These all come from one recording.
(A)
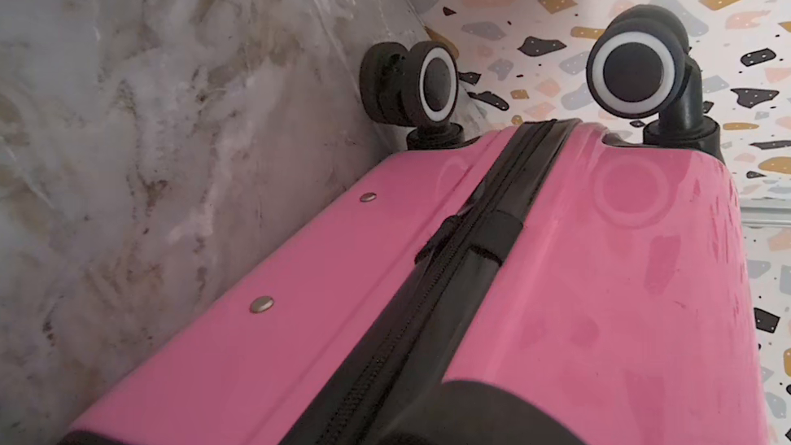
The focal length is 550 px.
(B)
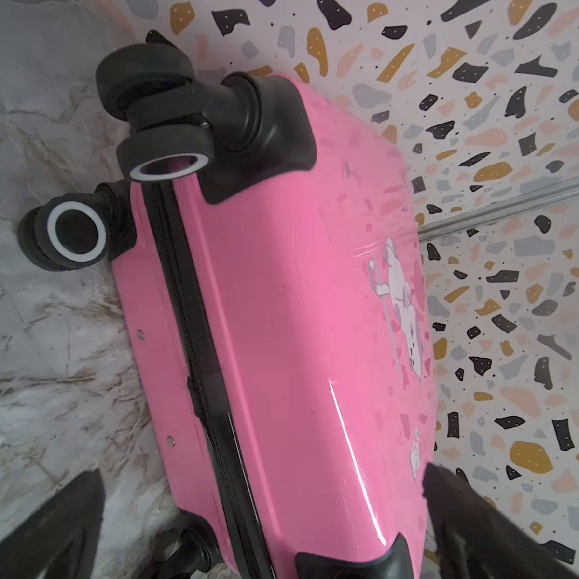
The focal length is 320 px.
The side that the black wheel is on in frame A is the right.
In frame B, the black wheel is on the left.
